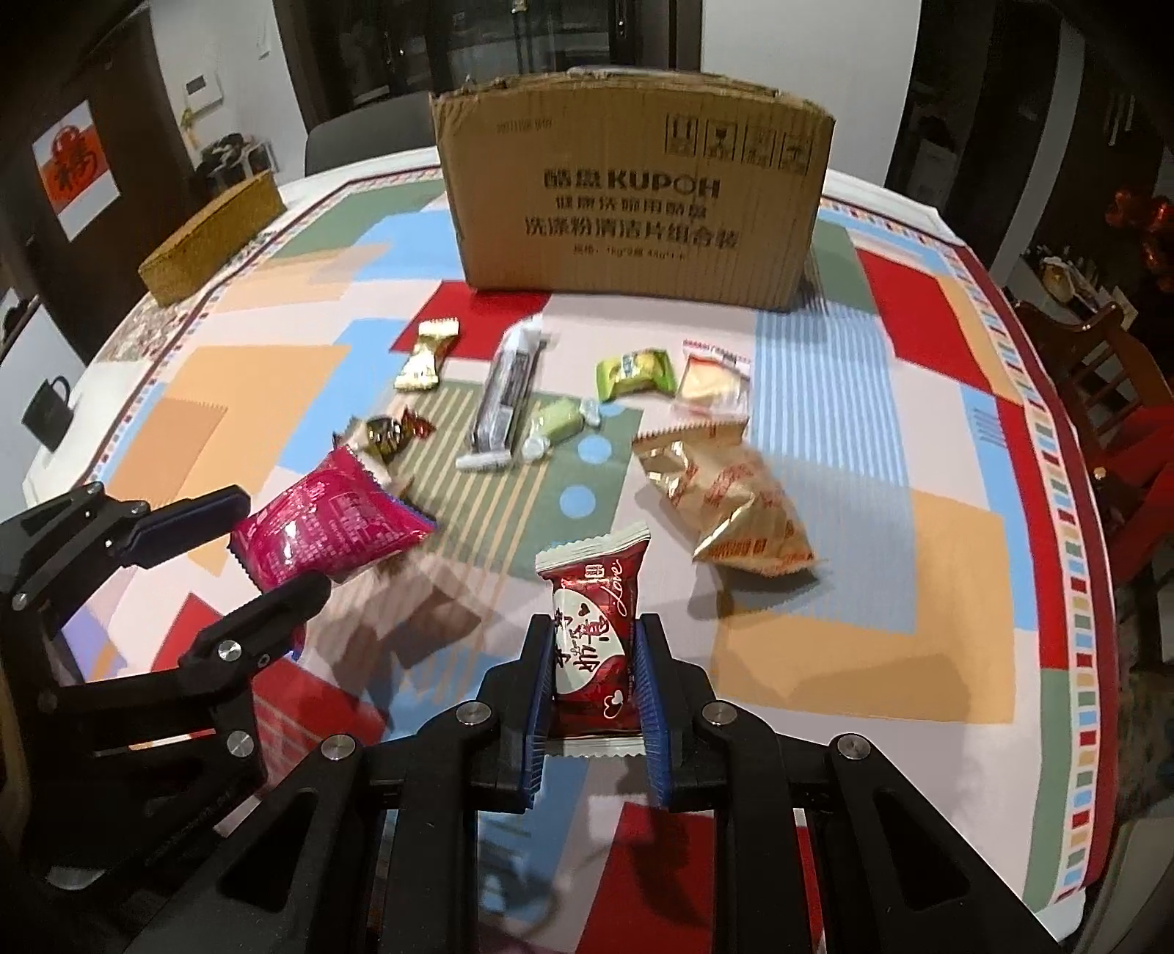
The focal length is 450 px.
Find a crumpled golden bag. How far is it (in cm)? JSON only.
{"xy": [727, 500], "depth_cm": 17.0}
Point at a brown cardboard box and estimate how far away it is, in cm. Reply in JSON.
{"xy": [632, 213], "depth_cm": 23.2}
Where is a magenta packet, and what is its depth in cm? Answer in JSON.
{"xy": [331, 529], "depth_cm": 12.8}
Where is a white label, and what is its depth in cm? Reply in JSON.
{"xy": [595, 624], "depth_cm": 11.0}
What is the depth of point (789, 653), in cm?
17.4
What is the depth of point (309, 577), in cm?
12.2
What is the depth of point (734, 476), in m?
0.173
